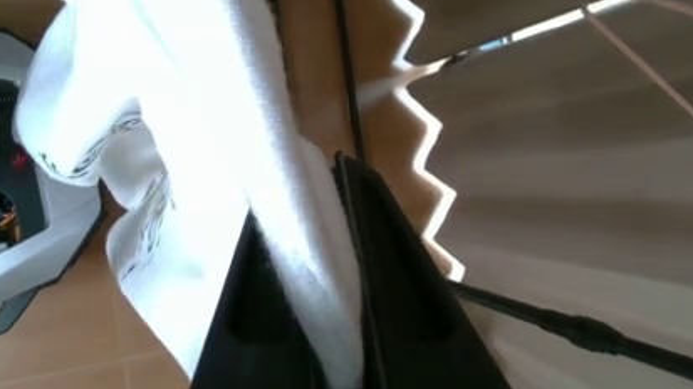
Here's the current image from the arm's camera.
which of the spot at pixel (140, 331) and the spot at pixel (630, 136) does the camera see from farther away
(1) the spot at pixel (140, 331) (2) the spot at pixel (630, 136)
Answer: 1
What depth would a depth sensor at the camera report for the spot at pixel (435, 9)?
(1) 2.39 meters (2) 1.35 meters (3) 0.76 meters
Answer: 2
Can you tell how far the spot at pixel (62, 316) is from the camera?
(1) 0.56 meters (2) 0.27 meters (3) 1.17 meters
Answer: 3
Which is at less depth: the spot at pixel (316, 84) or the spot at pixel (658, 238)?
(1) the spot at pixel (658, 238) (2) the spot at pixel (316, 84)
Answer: 1
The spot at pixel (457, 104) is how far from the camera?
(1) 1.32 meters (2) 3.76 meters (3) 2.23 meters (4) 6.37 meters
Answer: 1
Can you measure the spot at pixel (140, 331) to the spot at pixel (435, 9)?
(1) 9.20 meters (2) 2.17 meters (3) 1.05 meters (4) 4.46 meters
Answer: 3
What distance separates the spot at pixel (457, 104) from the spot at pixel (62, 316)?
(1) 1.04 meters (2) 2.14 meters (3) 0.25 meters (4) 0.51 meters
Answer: 1
